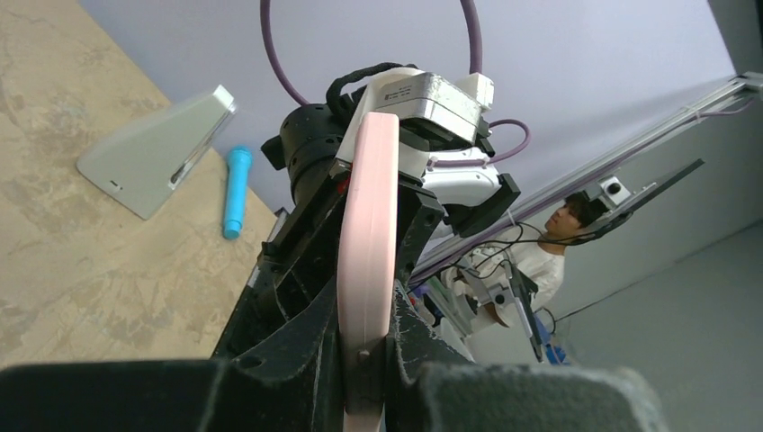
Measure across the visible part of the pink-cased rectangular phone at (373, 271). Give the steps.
Real span ≈ 1.3 cm
Edge pixels: (338, 270), (393, 273)
Span in pixels = √((393 − 338)² + (273 − 270)²) = 55 px
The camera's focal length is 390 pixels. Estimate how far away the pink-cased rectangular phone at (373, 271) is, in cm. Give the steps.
Distance from the camera = focal length × real span / span in pixels = 390 × 1.3 / 55 = 9.2 cm
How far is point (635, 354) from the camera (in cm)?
260.7
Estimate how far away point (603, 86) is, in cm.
75.5
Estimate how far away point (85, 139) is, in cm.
51.2
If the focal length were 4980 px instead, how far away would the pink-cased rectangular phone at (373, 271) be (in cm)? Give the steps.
Distance from the camera = focal length × real span / span in pixels = 4980 × 1.3 / 55 = 117.7 cm
